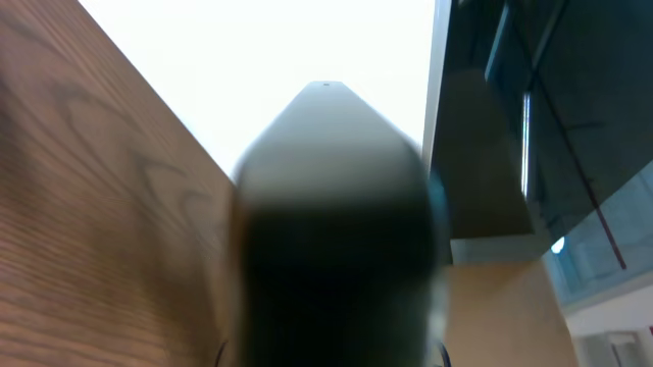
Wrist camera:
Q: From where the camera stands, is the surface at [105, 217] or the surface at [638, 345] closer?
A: the surface at [105, 217]
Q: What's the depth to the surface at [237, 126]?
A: 50.0cm
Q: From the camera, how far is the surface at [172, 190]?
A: 45.7cm
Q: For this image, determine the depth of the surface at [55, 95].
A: 29.8cm
